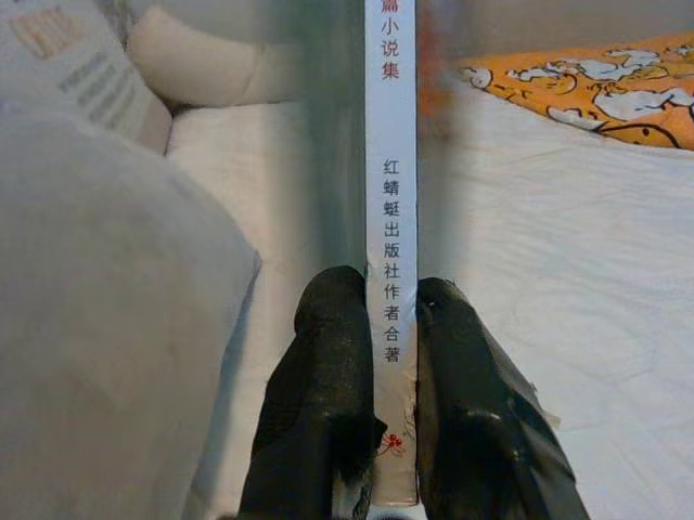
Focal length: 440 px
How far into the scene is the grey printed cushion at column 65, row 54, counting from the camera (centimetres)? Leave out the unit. 54.5
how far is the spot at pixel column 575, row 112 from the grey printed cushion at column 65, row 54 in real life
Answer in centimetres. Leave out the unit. 81.2
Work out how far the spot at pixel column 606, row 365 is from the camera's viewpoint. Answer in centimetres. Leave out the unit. 35.8
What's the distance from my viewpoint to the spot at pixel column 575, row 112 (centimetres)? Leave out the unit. 81.1
